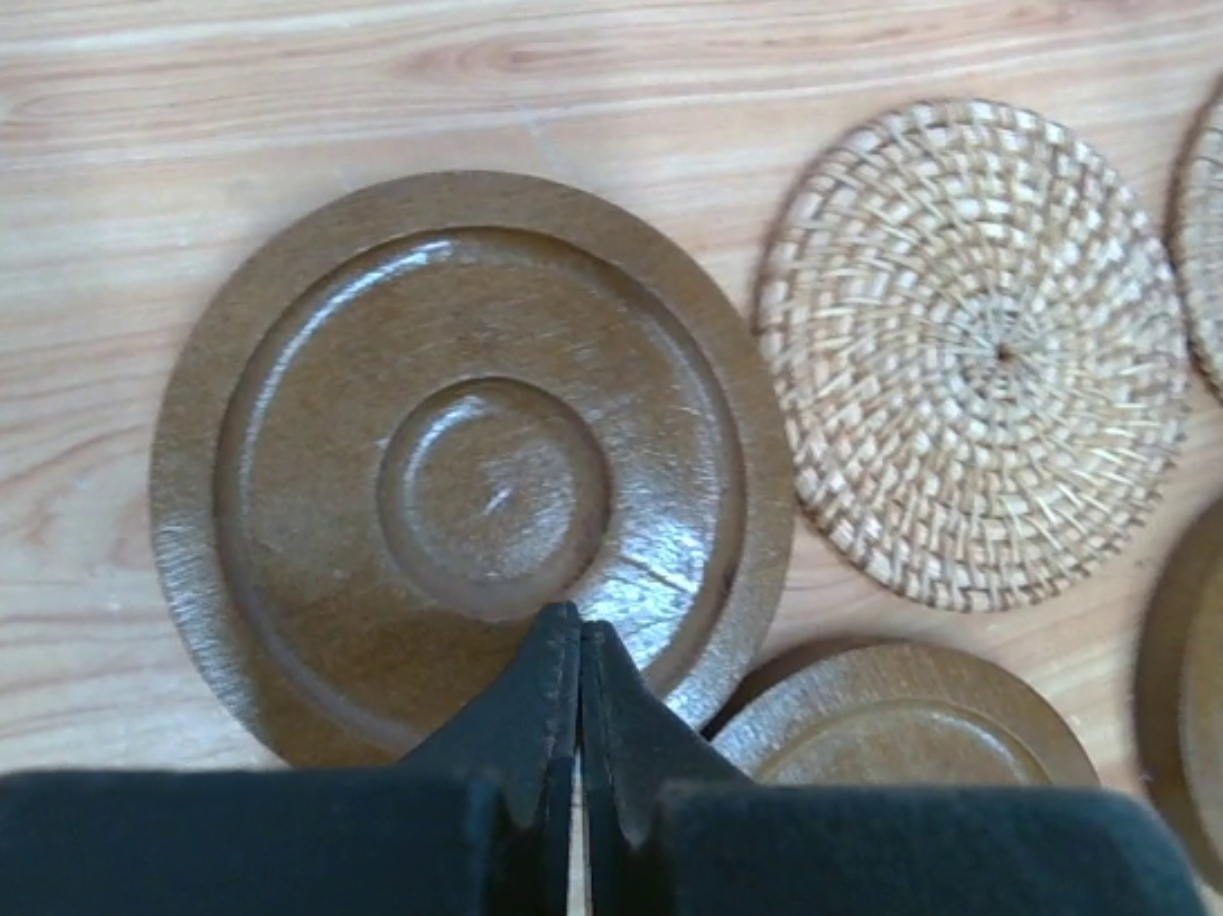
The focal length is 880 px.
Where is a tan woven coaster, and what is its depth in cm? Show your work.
Location: (975, 330)
Edge pixels: (916, 107), (1039, 598)
Size in pixels = sqrt((1039 - 916)^2 + (598 - 107)^2) = 506 px
Real size ≈ 10.6 cm
Depth = focal length * real size / size in pixels = 880 * 10.6 / 506 = 18.4 cm
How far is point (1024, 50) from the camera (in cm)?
18.9
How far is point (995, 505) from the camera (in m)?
0.183
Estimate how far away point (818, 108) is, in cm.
17.5
